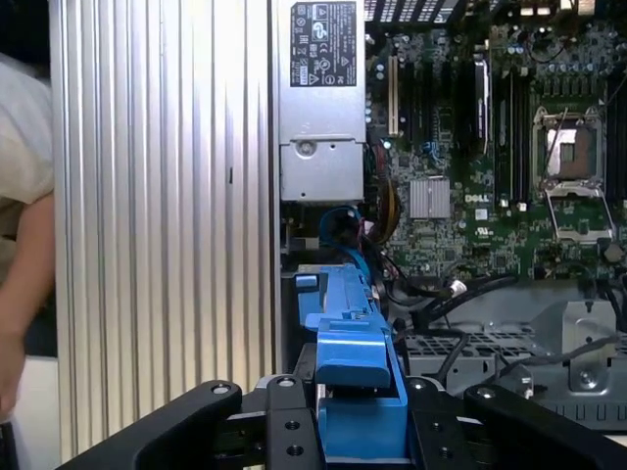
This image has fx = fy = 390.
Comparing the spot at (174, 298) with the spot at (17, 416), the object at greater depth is the spot at (17, 416).
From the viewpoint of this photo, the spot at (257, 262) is 0.462 meters away.
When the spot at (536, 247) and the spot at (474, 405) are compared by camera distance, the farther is the spot at (536, 247).
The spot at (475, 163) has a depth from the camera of 0.430 meters.
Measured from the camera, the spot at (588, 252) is 0.430 meters away.
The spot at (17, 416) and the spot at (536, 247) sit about 0.779 meters from each other.
